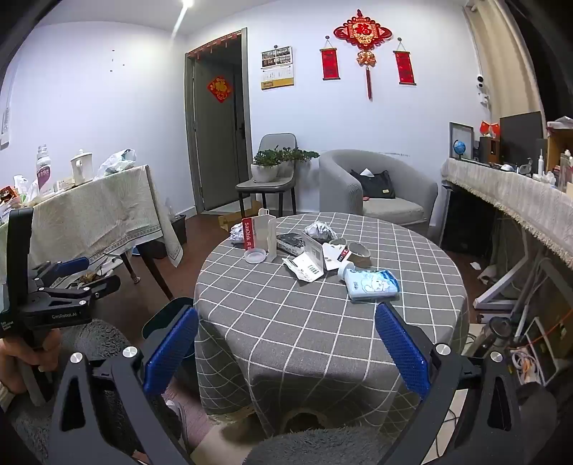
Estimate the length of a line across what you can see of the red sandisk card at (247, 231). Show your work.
True span ≈ 6.2 cm
Edges: (246, 217), (249, 249)
Span in the image = √((249 - 246)² + (249 - 217)²) = 32 px
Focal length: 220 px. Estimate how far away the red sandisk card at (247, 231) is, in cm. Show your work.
Depth = focal length · true span / span in the image = 220 · 6.2 / 32 = 42.6 cm
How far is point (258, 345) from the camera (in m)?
0.223
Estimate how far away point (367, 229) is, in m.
0.505
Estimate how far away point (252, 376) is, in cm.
20.4
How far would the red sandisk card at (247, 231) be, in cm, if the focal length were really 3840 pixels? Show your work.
Depth = focal length · true span / span in the image = 3840 · 6.2 / 32 = 744.0 cm
